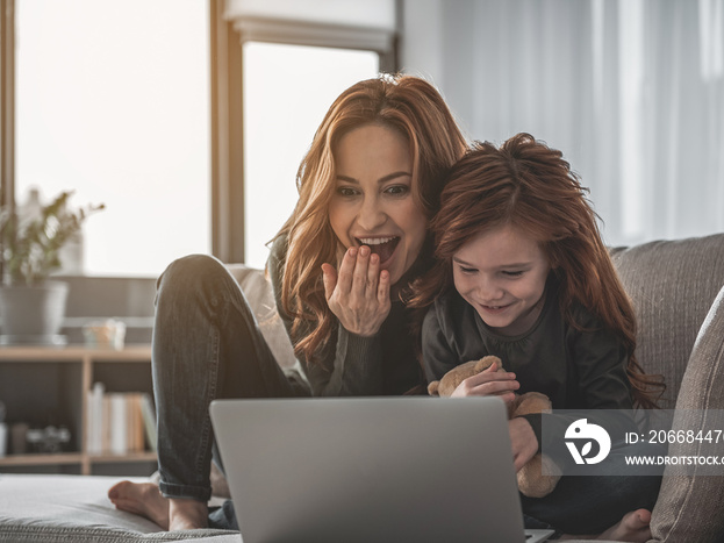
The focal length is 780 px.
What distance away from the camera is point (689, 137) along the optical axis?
2.28 m

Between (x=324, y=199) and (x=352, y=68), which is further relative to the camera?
(x=352, y=68)

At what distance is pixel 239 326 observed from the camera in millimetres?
1152

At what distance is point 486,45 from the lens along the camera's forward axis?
9.60 ft

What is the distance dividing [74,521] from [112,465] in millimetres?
2132

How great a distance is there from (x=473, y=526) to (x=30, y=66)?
3.08 m

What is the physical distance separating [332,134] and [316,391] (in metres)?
0.40

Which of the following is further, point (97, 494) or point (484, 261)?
point (97, 494)

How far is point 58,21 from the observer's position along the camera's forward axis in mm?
3245

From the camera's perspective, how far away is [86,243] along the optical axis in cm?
319

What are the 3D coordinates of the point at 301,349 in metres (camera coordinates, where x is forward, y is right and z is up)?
(1.21, -0.09, -0.12)

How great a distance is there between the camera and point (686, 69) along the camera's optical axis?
230 cm

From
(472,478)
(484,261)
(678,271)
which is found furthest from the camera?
(678,271)

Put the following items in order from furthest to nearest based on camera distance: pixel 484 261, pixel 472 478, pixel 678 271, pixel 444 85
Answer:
1. pixel 444 85
2. pixel 678 271
3. pixel 484 261
4. pixel 472 478

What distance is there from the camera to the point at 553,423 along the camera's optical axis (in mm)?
914

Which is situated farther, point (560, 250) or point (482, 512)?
point (560, 250)

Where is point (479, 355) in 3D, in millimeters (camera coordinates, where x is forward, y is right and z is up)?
(1031, 155, -110)

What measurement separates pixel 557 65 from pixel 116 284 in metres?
1.93

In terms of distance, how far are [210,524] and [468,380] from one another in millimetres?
468

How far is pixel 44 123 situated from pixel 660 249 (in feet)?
8.88

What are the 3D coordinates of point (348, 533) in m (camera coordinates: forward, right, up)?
(0.75, -0.01, -0.25)

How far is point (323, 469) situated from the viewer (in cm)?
72

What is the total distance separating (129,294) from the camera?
3261mm
